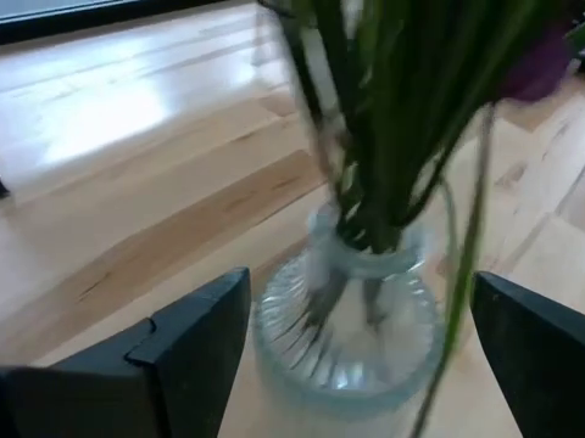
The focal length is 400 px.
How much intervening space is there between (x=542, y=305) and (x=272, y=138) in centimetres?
28.1

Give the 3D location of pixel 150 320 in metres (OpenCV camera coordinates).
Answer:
(-0.027, 0.020, 0.079)

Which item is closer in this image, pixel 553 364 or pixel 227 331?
pixel 553 364

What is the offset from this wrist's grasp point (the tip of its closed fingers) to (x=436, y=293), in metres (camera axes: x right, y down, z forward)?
(0.066, 0.025, 0.121)

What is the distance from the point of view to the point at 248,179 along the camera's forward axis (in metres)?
0.296

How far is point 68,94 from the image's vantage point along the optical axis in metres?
0.369

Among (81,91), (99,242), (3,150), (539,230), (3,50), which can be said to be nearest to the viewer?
(99,242)

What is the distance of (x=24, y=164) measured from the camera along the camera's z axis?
298 millimetres

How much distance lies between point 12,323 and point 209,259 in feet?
0.328

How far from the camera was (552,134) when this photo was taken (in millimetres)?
363

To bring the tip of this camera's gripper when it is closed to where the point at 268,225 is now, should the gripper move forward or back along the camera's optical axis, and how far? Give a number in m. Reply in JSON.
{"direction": "forward", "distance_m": 0.156}

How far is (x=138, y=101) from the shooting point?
0.365m

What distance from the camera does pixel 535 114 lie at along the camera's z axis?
388 mm

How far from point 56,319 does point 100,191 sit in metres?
0.098

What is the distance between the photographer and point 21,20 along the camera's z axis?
445 mm

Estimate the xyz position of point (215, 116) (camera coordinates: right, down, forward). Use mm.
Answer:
(-67, -90, 354)

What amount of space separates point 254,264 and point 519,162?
0.822 ft

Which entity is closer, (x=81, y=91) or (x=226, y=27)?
(x=81, y=91)

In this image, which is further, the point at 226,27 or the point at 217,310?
the point at 226,27

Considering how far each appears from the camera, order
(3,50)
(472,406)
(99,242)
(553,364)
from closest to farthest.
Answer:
(553,364)
(472,406)
(99,242)
(3,50)

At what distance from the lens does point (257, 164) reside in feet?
1.012

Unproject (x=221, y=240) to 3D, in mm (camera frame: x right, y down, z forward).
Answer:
(-44, 13, 254)

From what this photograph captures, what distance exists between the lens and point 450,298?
227 millimetres

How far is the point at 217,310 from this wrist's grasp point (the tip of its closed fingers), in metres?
0.043

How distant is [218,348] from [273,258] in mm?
161

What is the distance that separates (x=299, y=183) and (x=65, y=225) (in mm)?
154

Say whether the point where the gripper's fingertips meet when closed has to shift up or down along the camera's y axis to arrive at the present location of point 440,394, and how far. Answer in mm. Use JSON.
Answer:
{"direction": "down", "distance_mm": 67}
